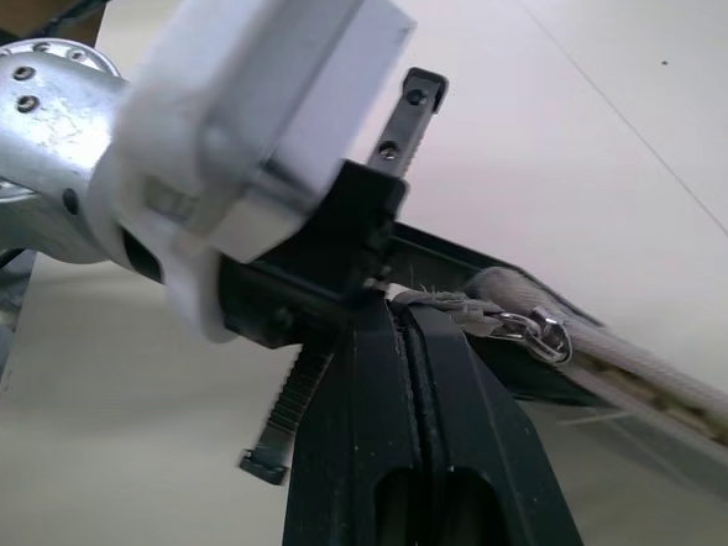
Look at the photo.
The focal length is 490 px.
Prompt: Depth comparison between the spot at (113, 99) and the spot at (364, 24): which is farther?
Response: The spot at (113, 99)

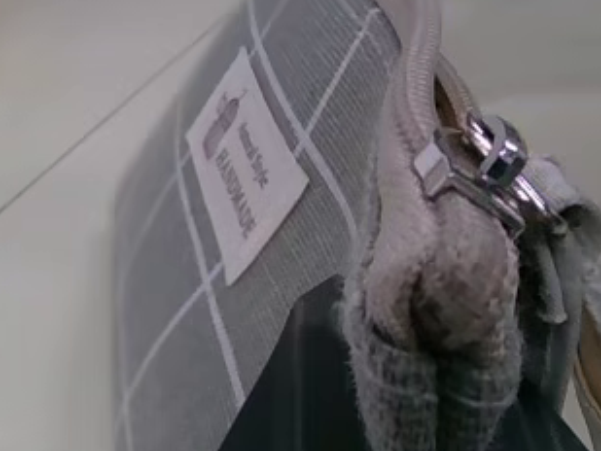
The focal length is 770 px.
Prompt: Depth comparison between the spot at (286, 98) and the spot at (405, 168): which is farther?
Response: The spot at (286, 98)

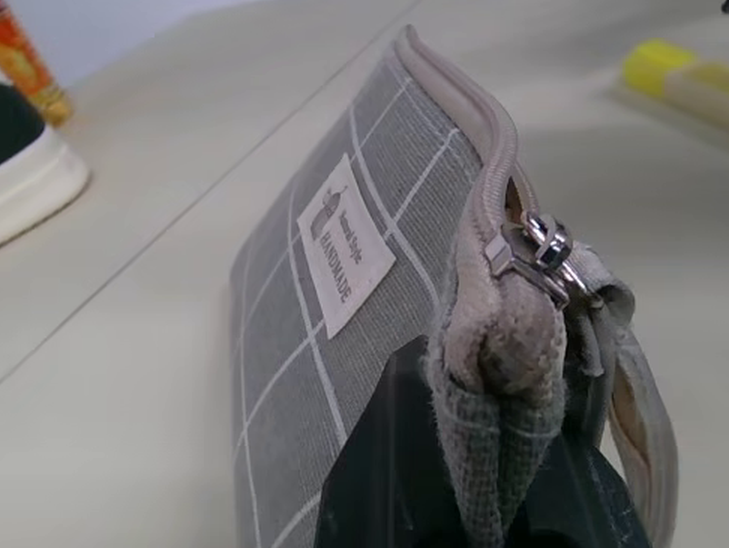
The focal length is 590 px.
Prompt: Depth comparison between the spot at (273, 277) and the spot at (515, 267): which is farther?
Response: The spot at (273, 277)

